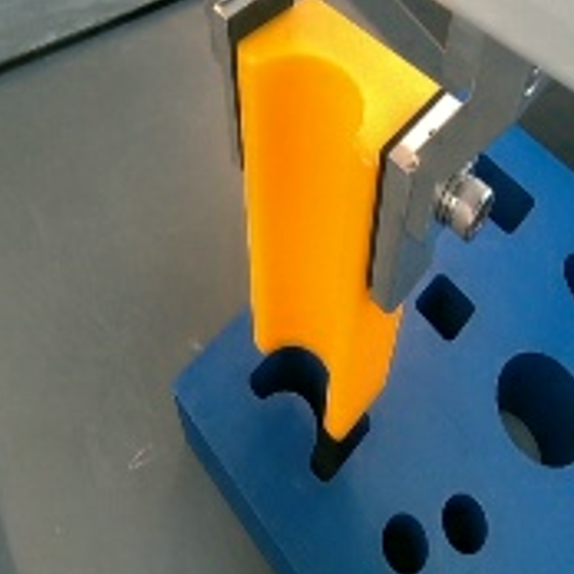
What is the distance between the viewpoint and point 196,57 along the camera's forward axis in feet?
1.32

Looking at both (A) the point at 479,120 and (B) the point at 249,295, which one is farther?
(B) the point at 249,295

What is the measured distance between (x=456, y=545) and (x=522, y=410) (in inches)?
2.87

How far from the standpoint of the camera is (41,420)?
10.86 inches

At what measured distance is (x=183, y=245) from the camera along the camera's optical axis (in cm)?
32.6

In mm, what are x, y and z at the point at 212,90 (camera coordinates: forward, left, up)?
(387, 55, 109)

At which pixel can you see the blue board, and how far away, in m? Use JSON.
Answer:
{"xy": [499, 526], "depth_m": 0.208}

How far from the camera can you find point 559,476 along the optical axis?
0.713 feet

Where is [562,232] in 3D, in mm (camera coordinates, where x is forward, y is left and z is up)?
(274, -149, 22)

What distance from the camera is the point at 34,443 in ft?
0.89

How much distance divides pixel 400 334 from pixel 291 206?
105mm

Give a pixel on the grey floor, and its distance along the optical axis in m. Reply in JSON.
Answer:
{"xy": [54, 245], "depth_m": 0.324}

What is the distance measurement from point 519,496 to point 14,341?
0.887 feet

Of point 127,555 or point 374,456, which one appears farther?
point 127,555

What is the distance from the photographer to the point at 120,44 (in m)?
0.41

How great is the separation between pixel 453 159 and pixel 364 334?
57 mm

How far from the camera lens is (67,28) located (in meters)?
0.40

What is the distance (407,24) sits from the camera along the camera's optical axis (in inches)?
16.74
